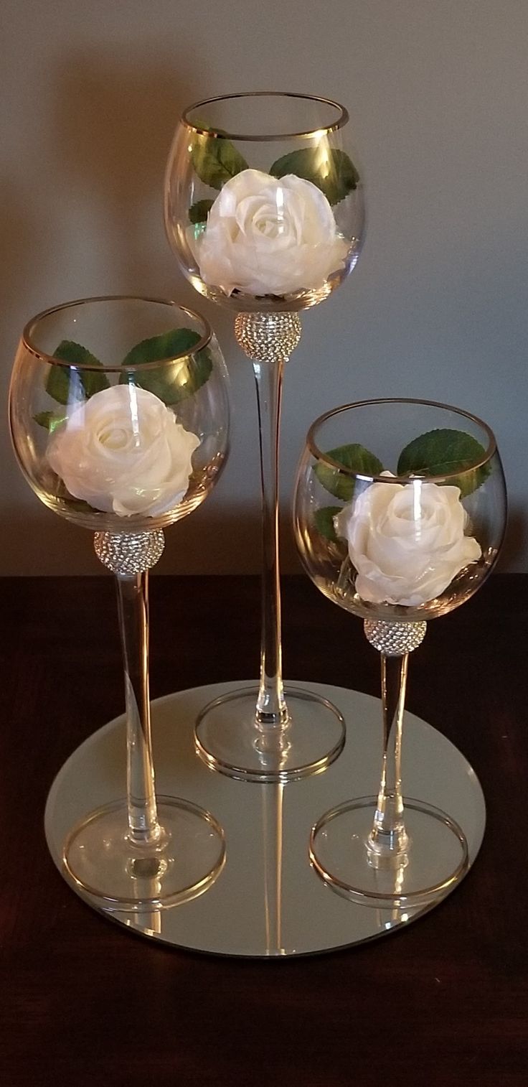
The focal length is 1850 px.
<question>Say which is nearer to the lens: the glass rim seen at (x=400, y=477) or the round mirror tray seen at (x=266, y=825).</question>
<answer>glass rim</answer>
<question>If you measured the glass rim seen at (x=400, y=477) with a tape, what would you get along its longest side? In m, please. Digits only.</question>
<answer>0.098</answer>
<question>how big is the round mirror tray seen at (x=266, y=825) lengthwise
In m, please. Digits only.</question>
<answer>0.262</answer>
